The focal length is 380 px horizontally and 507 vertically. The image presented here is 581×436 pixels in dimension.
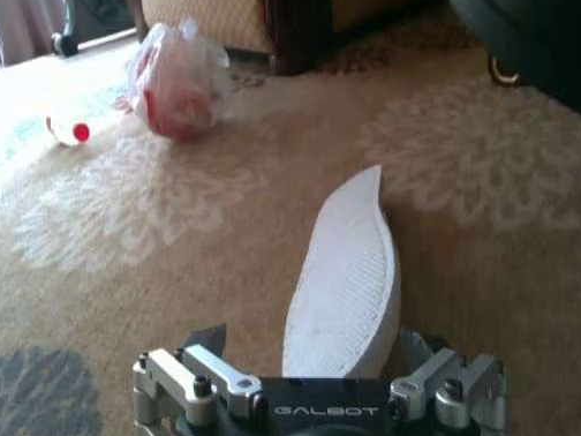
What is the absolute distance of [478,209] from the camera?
0.409m

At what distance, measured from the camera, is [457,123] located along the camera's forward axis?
1.870 feet

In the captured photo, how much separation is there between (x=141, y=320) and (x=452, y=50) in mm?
793

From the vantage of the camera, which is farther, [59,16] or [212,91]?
[59,16]

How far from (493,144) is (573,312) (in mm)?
253

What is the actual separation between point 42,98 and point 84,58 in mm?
590

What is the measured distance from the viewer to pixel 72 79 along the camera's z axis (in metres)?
1.454

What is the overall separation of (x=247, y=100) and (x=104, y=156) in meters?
0.308

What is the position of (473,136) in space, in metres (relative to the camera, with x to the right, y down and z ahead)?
(0.262, -0.088, 0.532)

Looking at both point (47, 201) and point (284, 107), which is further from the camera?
point (284, 107)

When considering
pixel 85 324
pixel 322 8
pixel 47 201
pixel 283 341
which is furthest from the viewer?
pixel 322 8

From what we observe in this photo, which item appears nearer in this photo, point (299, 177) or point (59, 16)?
point (299, 177)

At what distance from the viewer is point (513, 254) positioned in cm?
34.9

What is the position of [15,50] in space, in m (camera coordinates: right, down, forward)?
(-1.581, -0.724, 2.149)

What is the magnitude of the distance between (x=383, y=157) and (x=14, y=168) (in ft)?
2.487

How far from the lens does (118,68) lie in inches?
56.04

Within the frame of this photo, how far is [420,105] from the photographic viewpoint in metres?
0.651

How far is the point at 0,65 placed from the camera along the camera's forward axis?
7.313 ft

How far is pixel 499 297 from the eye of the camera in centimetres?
31.7

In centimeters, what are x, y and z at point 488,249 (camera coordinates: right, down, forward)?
(19.2, 2.3, 36.1)

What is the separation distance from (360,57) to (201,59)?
42.9cm

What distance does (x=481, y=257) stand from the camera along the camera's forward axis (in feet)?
1.167

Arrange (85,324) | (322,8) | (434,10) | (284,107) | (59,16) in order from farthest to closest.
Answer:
1. (59,16)
2. (434,10)
3. (322,8)
4. (284,107)
5. (85,324)
